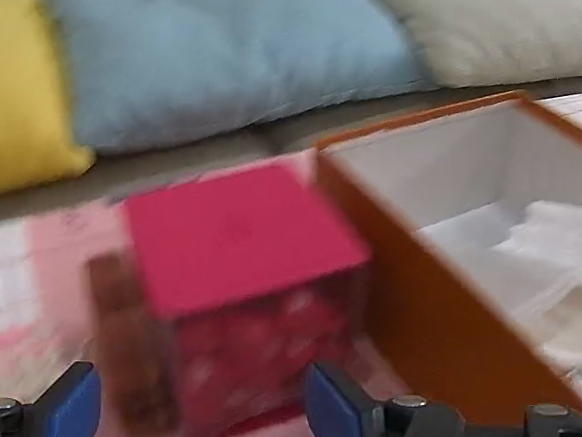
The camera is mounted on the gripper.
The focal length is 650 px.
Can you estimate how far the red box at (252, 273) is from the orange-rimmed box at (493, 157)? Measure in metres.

approx 0.312 metres

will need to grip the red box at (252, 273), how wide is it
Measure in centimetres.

11.7 centimetres

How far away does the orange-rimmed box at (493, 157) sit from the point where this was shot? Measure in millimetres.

About 531 millimetres.

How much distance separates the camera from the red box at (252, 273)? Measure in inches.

Somewhere near 13.5 inches.

